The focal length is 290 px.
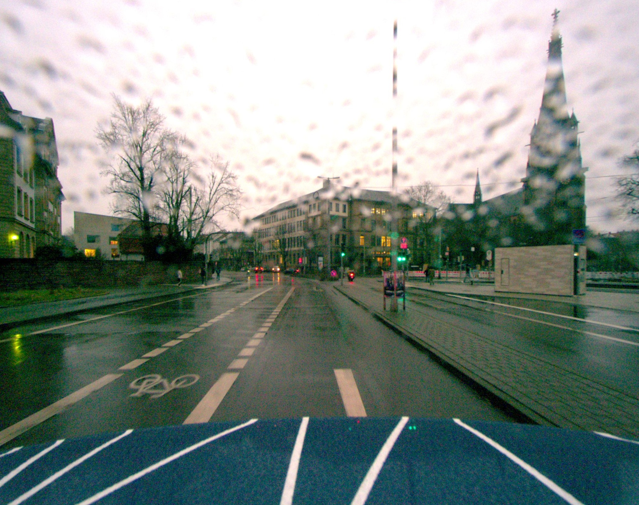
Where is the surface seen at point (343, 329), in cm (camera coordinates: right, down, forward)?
(62, 210, 794)

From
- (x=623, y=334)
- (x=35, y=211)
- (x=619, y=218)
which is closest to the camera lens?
(x=623, y=334)

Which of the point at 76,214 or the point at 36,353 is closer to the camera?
the point at 36,353

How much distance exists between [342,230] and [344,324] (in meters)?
70.7

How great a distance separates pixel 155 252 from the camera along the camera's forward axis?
92.4ft

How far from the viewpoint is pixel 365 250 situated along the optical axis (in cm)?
6685

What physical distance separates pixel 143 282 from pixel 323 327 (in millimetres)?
24815

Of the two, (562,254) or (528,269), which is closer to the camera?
(562,254)

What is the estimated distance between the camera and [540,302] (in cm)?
1710

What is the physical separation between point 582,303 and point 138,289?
89.2ft

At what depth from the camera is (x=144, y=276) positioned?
26.7m

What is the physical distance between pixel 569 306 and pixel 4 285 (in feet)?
113

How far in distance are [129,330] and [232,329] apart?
301 cm

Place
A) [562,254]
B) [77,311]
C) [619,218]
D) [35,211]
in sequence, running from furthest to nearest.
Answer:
[619,218] → [35,211] → [562,254] → [77,311]

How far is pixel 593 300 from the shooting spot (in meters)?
15.6

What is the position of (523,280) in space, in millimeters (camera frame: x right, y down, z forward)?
(11917, 1708, 17831)

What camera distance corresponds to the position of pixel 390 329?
725 cm

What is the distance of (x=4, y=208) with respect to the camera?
27009 mm

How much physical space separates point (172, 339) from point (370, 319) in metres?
5.63

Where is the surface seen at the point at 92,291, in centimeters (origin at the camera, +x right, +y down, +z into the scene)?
(-1477, 254, 1822)

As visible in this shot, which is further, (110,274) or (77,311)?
(110,274)

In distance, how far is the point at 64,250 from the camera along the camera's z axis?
21.3 meters

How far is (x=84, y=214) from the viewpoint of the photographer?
7106cm
